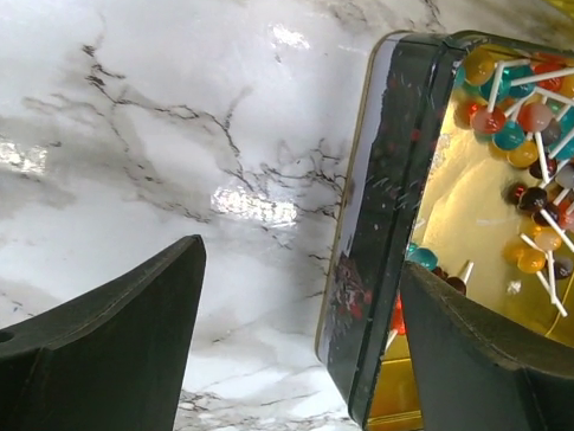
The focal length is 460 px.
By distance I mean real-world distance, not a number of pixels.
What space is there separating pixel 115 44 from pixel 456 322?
0.14m

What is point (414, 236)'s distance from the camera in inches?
9.02

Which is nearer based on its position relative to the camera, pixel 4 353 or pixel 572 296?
pixel 4 353

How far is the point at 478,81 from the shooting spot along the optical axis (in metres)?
0.20

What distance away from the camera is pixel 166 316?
0.12 m

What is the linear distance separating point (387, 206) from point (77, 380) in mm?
129

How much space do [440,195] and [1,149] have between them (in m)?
0.18

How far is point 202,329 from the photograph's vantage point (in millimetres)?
217

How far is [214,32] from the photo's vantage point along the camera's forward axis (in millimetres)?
170

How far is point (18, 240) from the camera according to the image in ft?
0.58

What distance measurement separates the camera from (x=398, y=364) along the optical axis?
0.26m

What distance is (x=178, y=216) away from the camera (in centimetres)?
19.2

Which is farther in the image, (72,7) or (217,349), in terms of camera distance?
(217,349)

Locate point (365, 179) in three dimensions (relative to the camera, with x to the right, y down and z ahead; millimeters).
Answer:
(33, -15, 194)

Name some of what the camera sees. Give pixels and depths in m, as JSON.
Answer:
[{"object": "tin", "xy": [380, 198], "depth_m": 0.182}]

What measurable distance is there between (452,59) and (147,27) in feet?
0.34

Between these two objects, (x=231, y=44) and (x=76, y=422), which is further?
(x=231, y=44)

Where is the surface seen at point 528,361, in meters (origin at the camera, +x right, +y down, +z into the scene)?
(0.038, 0.023, 0.071)
